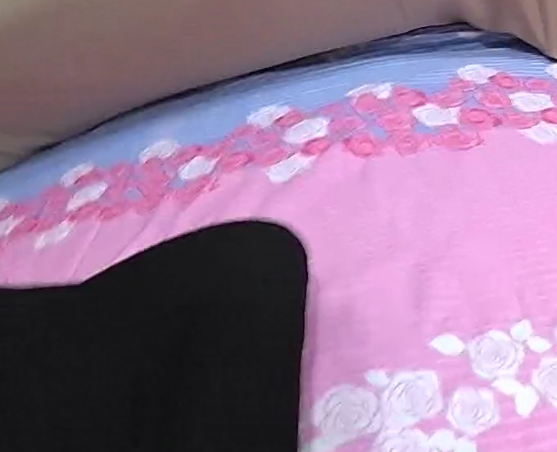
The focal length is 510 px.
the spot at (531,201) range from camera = 0.280 m
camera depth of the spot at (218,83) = 0.518 m
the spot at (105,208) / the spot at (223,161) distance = 0.102 m
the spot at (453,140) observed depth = 0.353 m
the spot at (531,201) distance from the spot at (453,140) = 0.090 m
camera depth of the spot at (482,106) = 0.383 m
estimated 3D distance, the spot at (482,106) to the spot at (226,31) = 0.229 m
